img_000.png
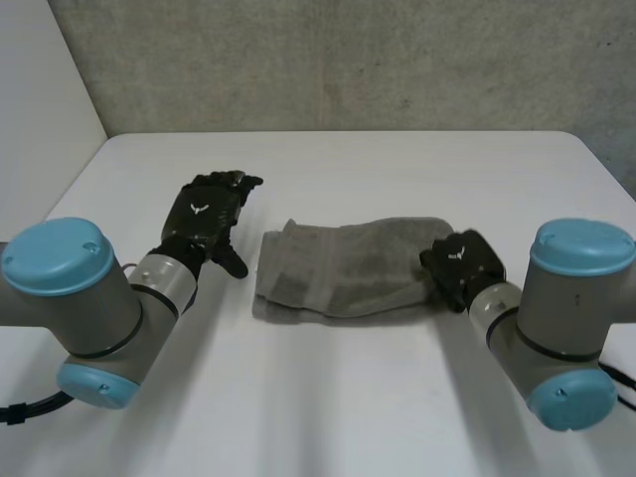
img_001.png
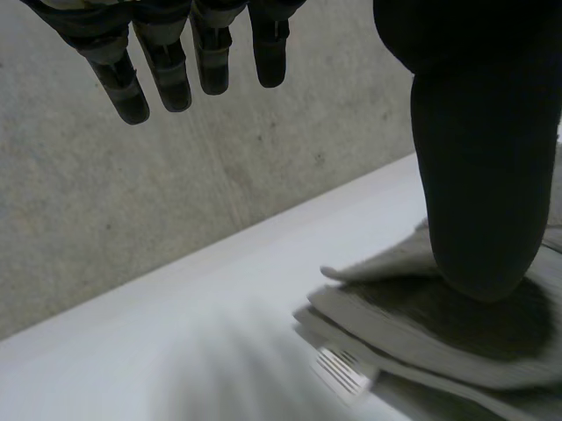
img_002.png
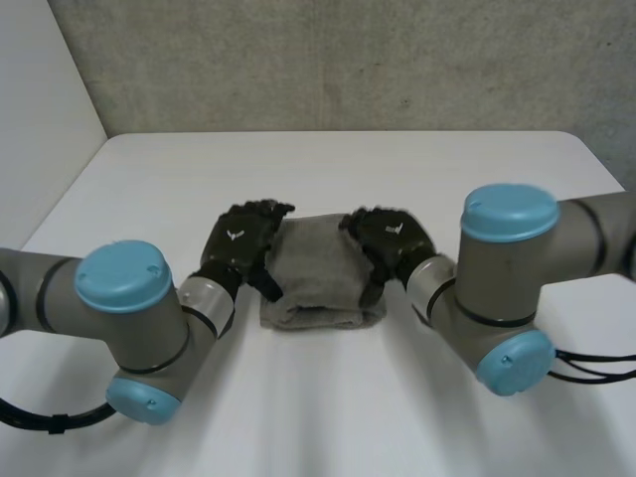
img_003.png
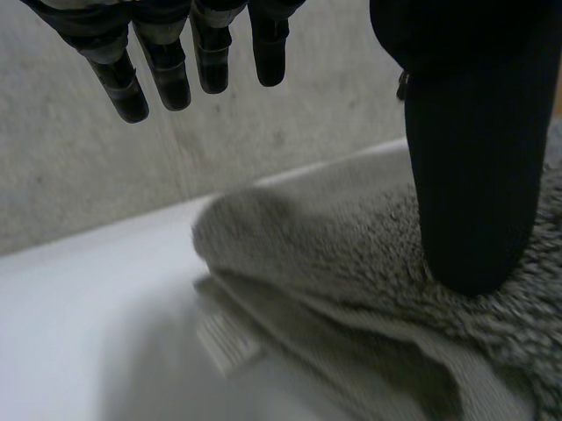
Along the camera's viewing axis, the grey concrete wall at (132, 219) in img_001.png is 579mm out.
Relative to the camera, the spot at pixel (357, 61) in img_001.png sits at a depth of 748mm.
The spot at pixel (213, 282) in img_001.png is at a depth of 482mm.
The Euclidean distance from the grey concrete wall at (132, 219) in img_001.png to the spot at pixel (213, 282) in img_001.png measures 203mm.
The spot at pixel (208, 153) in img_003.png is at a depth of 640mm.
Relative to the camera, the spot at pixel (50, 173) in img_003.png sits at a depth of 528mm.
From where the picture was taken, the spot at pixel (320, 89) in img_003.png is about 732mm away.
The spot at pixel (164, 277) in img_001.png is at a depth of 554mm.
